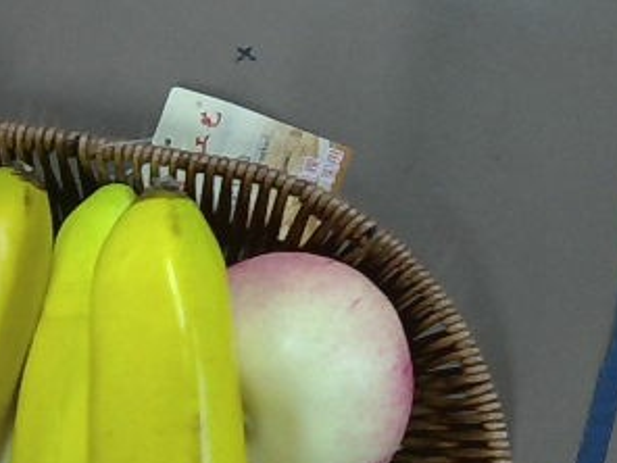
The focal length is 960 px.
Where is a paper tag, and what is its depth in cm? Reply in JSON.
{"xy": [205, 124], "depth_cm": 36.0}
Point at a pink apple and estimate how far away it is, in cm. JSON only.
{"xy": [322, 343], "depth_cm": 28.3}
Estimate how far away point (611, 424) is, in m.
0.360
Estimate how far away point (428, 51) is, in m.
0.374
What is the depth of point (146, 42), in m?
0.377
